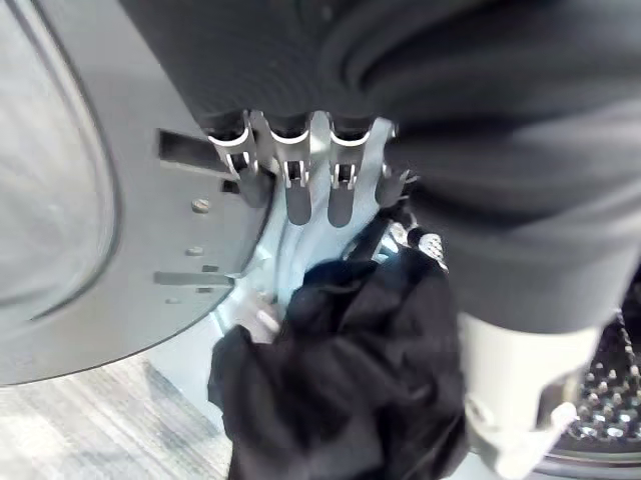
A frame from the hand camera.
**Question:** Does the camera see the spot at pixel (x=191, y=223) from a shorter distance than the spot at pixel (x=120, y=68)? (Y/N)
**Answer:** N

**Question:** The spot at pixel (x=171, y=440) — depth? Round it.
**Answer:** Approx. 44cm

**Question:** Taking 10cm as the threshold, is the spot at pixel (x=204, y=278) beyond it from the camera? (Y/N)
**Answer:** Y

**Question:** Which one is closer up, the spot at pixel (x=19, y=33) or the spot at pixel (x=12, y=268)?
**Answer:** The spot at pixel (x=19, y=33)

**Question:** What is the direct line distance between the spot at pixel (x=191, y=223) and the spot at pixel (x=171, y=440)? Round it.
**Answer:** Approx. 42cm

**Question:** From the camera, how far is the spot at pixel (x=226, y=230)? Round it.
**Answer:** Approx. 18cm

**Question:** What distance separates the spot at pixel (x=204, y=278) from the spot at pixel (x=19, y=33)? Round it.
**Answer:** Approx. 14cm

